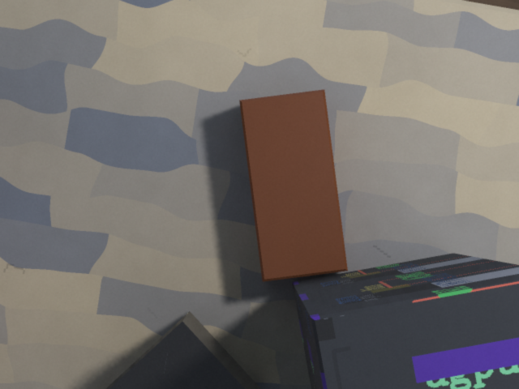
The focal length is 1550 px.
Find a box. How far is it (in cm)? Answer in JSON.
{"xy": [293, 185], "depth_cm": 55.8}
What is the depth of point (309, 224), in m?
0.56
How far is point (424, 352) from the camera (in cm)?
37.5
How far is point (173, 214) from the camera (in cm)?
58.3
